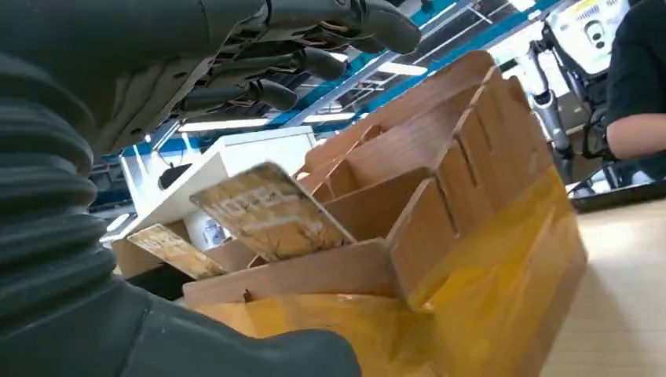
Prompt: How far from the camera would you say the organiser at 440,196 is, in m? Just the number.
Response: 0.111

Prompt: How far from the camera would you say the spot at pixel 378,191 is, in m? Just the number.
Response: 0.135

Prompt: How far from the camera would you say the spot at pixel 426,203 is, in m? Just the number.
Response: 0.106

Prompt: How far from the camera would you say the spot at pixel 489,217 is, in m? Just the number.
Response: 0.130

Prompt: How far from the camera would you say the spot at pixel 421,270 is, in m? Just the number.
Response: 0.099

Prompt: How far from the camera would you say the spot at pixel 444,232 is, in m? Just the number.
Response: 0.109

